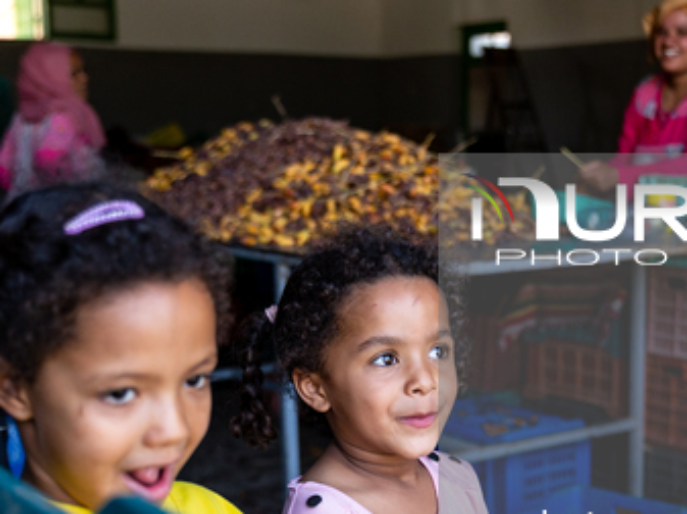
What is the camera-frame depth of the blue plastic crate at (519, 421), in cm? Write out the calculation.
Edge pixels: (446, 437), (574, 419)
Real size across the line of sight ~ 36.1 cm
Apparent size = sqrt((574 - 446)**2 + (437 - 419)**2) = 129 px
Focal length ~ 1000 px
Distance = focal length * real size / apparent size = 1000 * 36.1 / 129 = 279.8 cm
